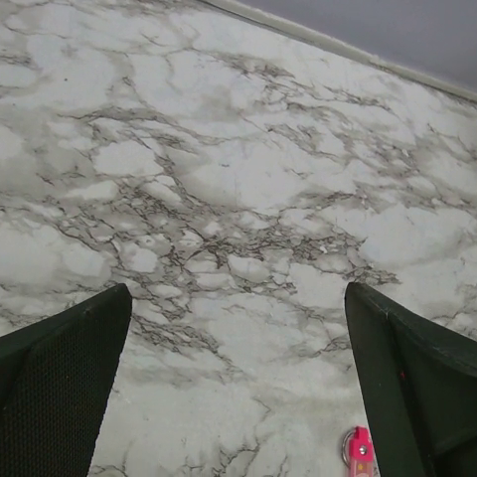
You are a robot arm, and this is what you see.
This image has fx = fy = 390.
- Give the lateral move that would center the gripper on the pink key at (361, 452).
A) 0.090 m left B) 0.090 m right
- B
